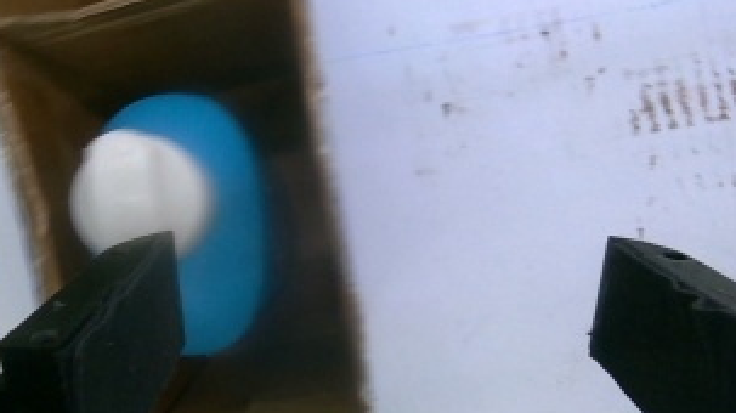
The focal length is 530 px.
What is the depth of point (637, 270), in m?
0.086
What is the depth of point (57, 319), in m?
0.070
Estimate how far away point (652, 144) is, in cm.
32.7
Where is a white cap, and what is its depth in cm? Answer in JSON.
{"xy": [142, 190], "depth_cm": 12.5}
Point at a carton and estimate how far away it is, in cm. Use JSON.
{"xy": [129, 15], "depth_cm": 16.7}
